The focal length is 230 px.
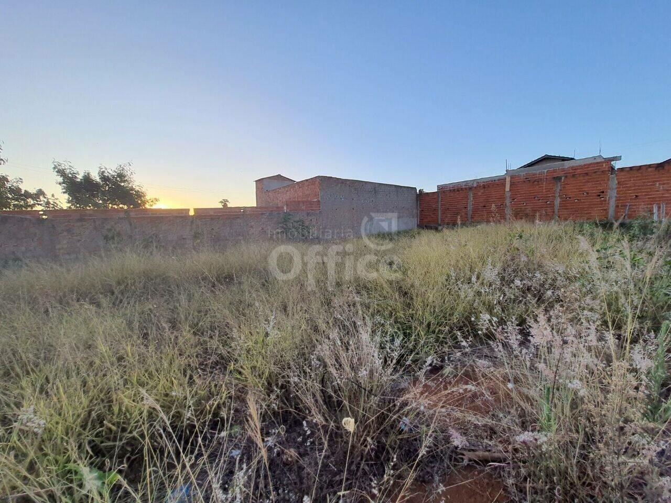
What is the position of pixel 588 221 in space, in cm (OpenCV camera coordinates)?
(866, -103, 795)

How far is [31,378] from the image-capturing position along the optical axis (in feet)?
3.91

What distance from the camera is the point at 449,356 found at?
1537mm

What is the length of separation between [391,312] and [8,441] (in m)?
2.10

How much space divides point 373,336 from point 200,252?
4702 millimetres

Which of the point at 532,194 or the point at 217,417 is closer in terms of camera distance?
the point at 217,417

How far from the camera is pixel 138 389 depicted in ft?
3.72

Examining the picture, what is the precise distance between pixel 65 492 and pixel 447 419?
142 centimetres

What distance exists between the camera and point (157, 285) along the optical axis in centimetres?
303

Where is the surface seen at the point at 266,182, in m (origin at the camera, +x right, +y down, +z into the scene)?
(-5.26, -5.26, 17.70)

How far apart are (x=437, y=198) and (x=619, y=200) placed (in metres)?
6.21

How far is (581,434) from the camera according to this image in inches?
28.9

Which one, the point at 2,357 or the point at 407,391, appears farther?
the point at 2,357

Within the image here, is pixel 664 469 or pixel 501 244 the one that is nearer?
pixel 664 469

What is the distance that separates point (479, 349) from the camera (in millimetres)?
1548

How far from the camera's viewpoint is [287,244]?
5645 millimetres

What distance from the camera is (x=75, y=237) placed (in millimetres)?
5590

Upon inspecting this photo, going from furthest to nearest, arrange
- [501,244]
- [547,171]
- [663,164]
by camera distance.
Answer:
[547,171]
[663,164]
[501,244]

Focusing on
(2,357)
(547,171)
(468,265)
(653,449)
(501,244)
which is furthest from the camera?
(547,171)

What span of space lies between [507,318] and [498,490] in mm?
1290

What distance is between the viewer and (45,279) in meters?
3.00

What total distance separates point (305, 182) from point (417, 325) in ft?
31.8

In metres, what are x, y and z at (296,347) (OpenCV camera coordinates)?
(-0.24, 0.61, 1.47)
